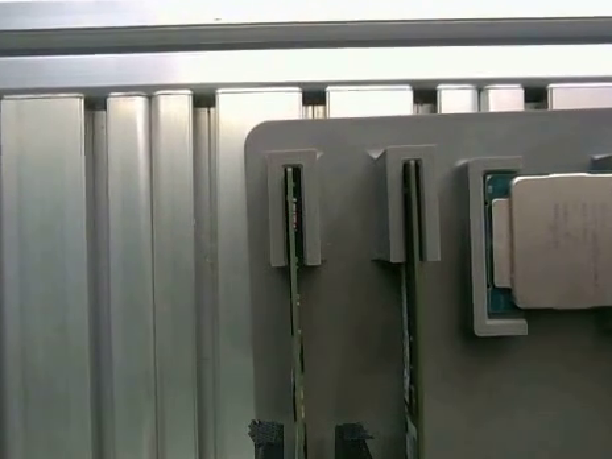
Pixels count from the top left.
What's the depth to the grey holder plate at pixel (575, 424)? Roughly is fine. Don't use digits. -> Eighteen centimetres.
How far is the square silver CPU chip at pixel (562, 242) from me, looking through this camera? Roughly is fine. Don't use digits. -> Seventeen centimetres.
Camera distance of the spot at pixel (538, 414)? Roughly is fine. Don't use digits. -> Eighteen centimetres.
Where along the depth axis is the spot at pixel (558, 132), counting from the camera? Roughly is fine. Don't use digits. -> Eighteen centimetres.
